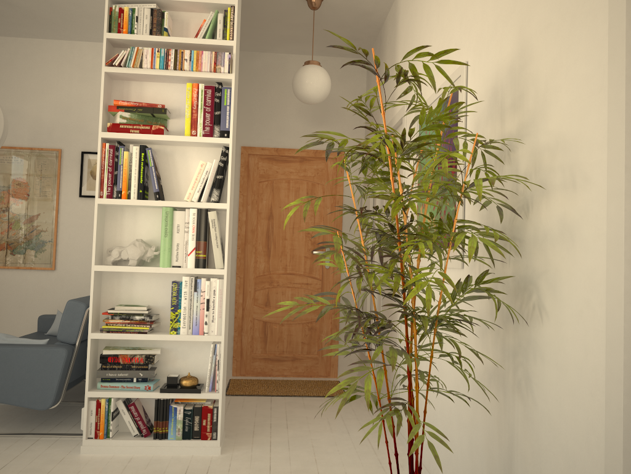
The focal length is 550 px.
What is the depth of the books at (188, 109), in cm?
309.8
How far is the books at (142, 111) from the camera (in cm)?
307.7
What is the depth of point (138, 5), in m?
3.08
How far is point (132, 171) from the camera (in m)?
3.04
